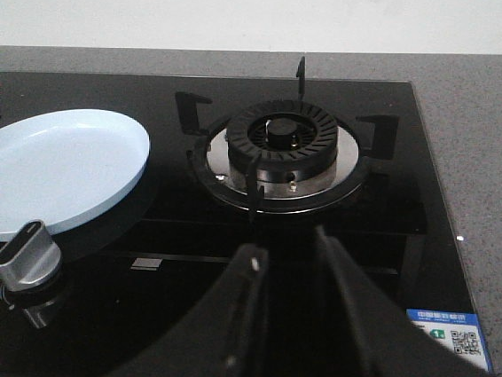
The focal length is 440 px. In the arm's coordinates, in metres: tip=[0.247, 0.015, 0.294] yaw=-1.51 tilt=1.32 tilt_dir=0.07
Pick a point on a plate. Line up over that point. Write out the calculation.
Plate: pixel (62, 166)
Going straight down, the gripper lands: below the image
Offset right in the image ≈ -0.227 m
Offset up in the image ≈ 0.272 m
Image right, in the arm's axes = (cos(yaw), sin(yaw)) = (cos(-1.51), sin(-1.51)) = (0.061, -0.998)
Image up, in the arm's axes = (-sin(yaw), cos(yaw)) = (0.998, 0.061)
Move = offset right × image right + offset up × image up = -0.227 × (0.061, -0.998) + 0.272 × (0.998, 0.061) = (0.258, 0.243) m
Goal = tip + move = (0.247, 0.015) + (0.258, 0.243) = (0.505, 0.258) m
Distance to move = √(0.258² + 0.243²) = 0.354 m
Lined up already (within 0.02 m)? 0.354 ≥ 0.02, so no
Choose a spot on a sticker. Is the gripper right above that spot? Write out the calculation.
Sticker: pixel (443, 333)
Going straight down, the gripper lands: below the image
Offset right in the image ≈ 0.093 m
Offset up in the image ≈ 0.091 m
Image right, in the arm's axes = (cos(yaw), sin(yaw)) = (cos(-1.51), sin(-1.51)) = (0.061, -0.998)
Image up, in the arm's axes = (-sin(yaw), cos(yaw)) = (0.998, 0.061)
Move = offset right × image right + offset up × image up = 0.093 × (0.061, -0.998) + 0.091 × (0.998, 0.061) = (0.096, -0.087) m
Goal = tip + move = (0.247, 0.015) + (0.096, -0.087) = (0.343, -0.072) m
Distance to move = √(0.096² + (-0.087)²) = 0.130 m
Lined up (within 0.02 m)? 0.130 ≥ 0.02, so no
